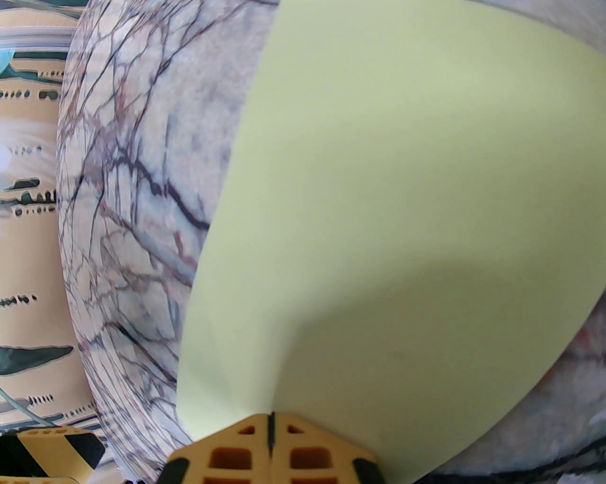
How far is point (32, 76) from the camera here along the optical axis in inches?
14.66

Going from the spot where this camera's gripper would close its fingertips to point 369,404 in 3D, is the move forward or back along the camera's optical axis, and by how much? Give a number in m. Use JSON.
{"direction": "back", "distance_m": 0.021}

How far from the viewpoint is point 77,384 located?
45.3 centimetres

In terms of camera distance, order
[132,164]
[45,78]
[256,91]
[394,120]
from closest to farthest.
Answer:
[394,120] < [256,91] < [132,164] < [45,78]

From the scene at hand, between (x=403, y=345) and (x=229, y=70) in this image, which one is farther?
(x=229, y=70)

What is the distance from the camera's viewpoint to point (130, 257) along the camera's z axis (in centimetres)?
16.3

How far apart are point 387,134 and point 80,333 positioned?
44.4 centimetres

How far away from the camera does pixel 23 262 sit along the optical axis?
397 mm

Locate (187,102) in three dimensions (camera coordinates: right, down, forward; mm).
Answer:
(-33, -54, 108)

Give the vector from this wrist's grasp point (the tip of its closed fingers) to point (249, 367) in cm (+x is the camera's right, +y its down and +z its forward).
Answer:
(-1.0, -0.9, 0.9)

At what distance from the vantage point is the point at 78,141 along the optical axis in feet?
0.81

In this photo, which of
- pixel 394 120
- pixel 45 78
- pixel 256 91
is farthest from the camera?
pixel 45 78

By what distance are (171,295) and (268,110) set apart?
0.09 metres

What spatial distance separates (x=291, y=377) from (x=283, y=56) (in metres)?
0.09

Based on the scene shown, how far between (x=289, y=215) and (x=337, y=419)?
5.7 centimetres

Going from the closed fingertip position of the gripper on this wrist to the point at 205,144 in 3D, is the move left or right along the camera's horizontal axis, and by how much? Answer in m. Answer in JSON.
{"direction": "left", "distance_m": 0.025}

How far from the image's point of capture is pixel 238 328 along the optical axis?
10.0 centimetres

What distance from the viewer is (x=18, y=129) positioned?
0.37 meters

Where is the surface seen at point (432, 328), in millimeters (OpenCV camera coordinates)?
(32, 17, 57)

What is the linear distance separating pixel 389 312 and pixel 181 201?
3.34 inches

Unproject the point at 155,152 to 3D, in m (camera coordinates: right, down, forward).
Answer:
(-0.052, -0.041, 0.129)

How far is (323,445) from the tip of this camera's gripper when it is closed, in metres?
0.03

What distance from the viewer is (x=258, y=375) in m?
0.10

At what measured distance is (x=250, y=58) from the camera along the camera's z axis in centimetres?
8.3

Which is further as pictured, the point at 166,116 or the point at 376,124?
the point at 166,116

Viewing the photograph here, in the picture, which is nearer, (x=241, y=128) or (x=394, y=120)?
(x=394, y=120)

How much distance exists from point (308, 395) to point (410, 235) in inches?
2.08
